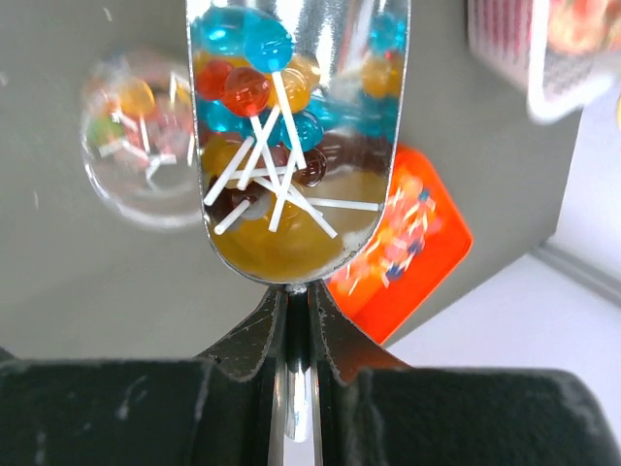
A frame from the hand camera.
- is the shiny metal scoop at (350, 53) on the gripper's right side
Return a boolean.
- true
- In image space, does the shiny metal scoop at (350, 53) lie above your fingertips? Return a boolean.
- true
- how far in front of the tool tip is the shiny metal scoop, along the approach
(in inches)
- 0.9 in
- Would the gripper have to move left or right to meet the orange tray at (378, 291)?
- right
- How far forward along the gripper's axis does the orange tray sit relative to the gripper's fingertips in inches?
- 7.1 in
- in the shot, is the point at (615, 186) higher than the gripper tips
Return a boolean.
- true
